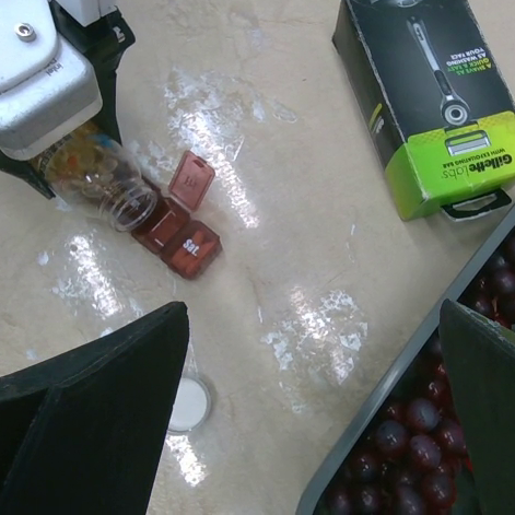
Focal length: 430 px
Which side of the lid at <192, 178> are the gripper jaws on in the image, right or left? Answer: Right.
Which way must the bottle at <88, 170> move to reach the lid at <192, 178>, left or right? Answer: Right.
